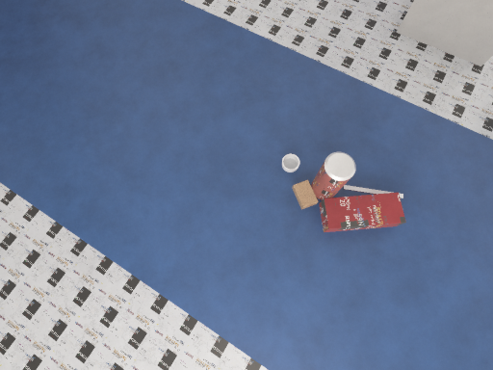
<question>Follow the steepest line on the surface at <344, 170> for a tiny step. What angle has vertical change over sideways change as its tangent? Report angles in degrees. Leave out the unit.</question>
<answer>0</answer>
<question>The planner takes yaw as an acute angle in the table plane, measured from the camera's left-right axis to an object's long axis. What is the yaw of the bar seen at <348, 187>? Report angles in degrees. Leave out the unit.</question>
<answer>10</answer>
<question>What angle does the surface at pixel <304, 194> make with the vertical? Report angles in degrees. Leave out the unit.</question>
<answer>89</answer>
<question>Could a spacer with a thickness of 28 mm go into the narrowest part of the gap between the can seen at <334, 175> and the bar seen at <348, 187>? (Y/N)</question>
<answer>N.</answer>
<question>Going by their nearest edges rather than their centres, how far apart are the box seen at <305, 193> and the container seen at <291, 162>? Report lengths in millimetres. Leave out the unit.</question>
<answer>31</answer>
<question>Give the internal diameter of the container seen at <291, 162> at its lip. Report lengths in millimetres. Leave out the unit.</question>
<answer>33</answer>
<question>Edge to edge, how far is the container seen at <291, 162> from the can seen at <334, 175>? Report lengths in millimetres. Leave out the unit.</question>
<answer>42</answer>
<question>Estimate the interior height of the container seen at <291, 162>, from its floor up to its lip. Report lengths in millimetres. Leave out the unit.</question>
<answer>15</answer>
